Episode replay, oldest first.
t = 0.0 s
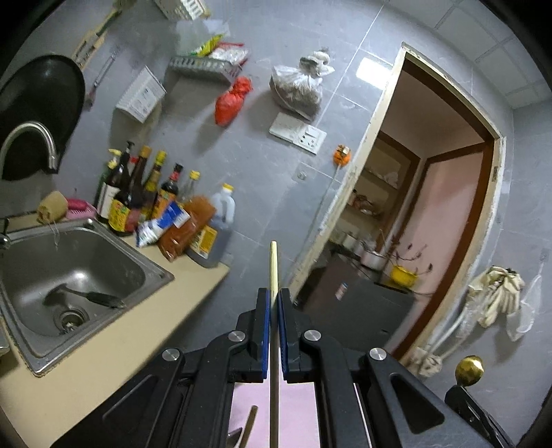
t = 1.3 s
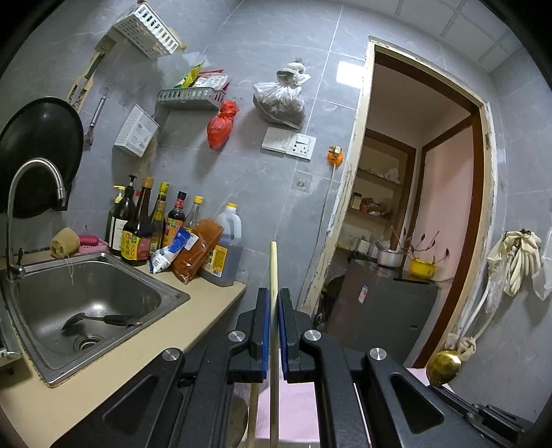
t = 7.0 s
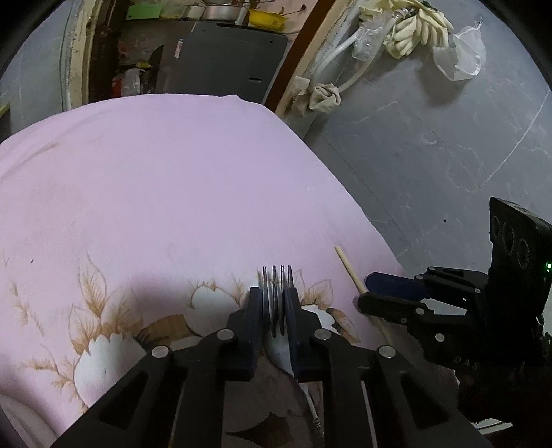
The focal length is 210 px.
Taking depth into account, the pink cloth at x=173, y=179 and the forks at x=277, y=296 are 11.5 centimeters apart.
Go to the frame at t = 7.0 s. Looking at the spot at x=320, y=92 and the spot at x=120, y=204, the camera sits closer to the spot at x=120, y=204.
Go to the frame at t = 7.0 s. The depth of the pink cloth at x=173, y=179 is 14.6 centimeters.
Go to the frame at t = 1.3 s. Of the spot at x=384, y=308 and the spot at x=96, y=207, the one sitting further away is the spot at x=384, y=308.
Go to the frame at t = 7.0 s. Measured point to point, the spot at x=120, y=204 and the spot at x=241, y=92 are 106.3 centimeters apart.
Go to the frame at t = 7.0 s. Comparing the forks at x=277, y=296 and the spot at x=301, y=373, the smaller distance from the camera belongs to the spot at x=301, y=373.
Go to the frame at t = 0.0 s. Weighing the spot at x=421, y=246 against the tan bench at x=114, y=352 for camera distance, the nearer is the tan bench at x=114, y=352.
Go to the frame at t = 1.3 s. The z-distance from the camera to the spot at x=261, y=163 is 68.4 centimeters.
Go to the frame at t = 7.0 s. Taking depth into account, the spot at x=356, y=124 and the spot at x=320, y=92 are 17.5 centimeters apart.
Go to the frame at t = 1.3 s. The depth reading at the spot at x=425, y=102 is 119.5 centimeters.
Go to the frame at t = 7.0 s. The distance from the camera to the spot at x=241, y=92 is 88.4 centimeters.
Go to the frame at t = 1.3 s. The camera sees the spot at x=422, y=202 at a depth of 150.7 centimeters.
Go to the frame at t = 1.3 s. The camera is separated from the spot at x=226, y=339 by 7.8 centimeters.
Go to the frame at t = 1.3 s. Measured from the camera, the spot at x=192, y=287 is 56.0 centimeters away.
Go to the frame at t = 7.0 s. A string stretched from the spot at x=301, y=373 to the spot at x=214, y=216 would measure 11.4 centimeters.
